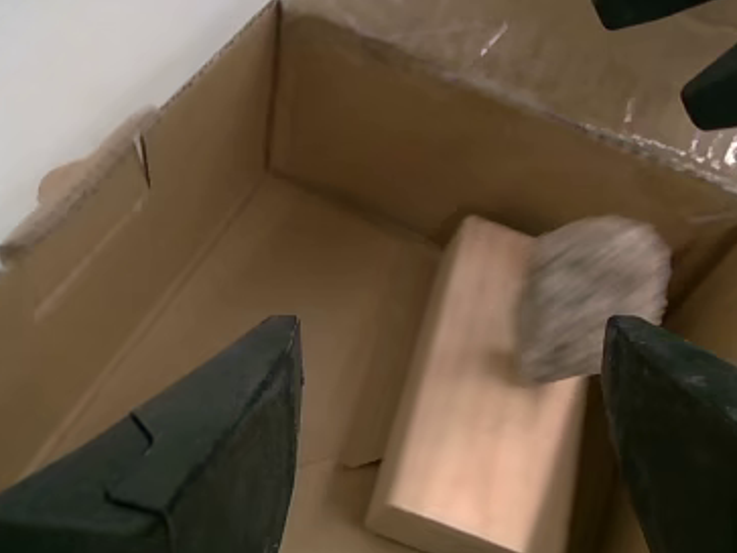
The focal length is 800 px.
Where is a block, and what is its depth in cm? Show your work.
Pixel: (474, 490)
Opposite edges: (409, 374), (581, 424)
Apparent size = sqrt((581 - 409)**2 + (424 - 374)**2) = 179 px
Real size ~ 6.4 cm
Depth = focal length * real size / apparent size = 800 * 6.4 / 179 = 28.6 cm
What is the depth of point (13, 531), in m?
0.04
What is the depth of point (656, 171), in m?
0.28
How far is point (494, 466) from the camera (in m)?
0.27
